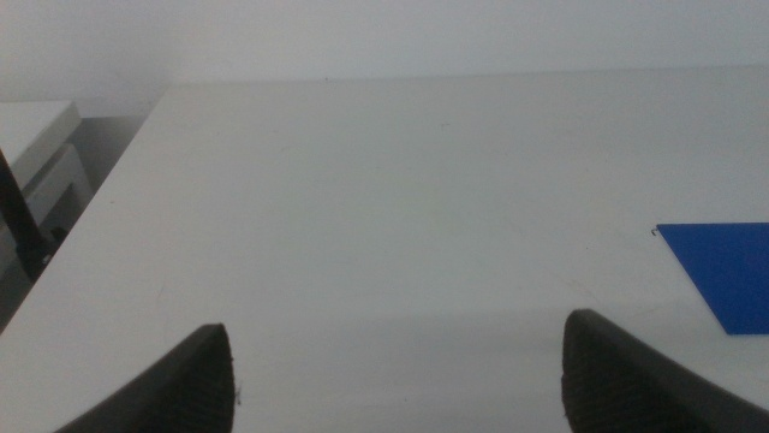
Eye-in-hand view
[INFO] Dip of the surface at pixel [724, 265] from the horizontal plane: 1 degree
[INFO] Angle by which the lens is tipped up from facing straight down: 56 degrees
